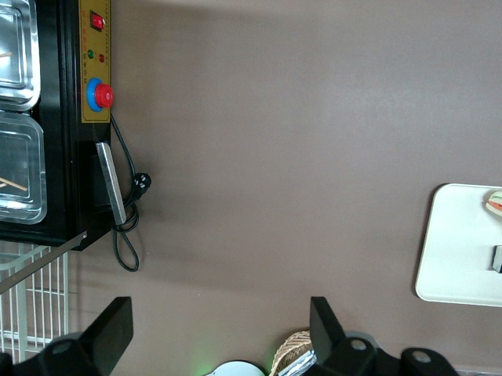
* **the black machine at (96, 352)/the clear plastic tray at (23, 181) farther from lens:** The clear plastic tray.
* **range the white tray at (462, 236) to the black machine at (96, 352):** 69 cm.
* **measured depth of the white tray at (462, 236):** 60 cm.
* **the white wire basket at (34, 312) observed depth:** 70 cm.
